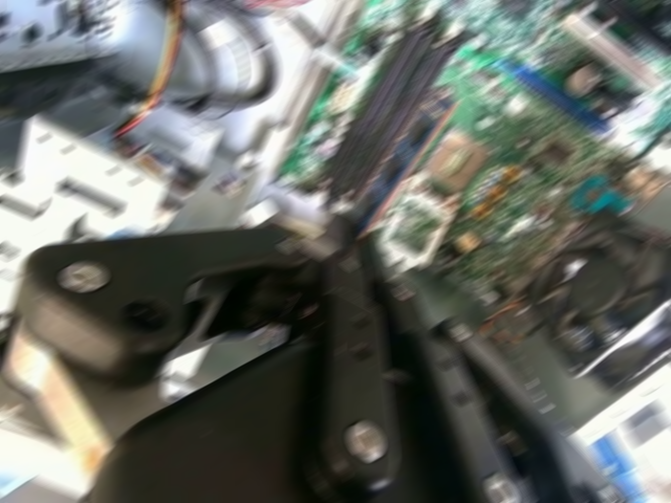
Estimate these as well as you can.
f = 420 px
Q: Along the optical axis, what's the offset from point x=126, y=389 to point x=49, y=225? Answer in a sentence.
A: In this image, point x=49, y=225 is behind point x=126, y=389 by roughly 0.131 meters.
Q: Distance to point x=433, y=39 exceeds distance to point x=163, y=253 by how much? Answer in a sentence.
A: Taking point x=163, y=253 as the reference, point x=433, y=39 is farther away by 0.200 meters.
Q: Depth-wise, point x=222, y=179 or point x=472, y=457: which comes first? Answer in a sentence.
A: Of point x=222, y=179 and point x=472, y=457, the shallower in depth is point x=472, y=457.
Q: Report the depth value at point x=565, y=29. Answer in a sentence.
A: The estimated depth of point x=565, y=29 from the camera is 0.285 meters.
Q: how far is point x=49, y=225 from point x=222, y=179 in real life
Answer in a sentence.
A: Taking depth into account, point x=222, y=179 and point x=49, y=225 are 0.124 meters apart.
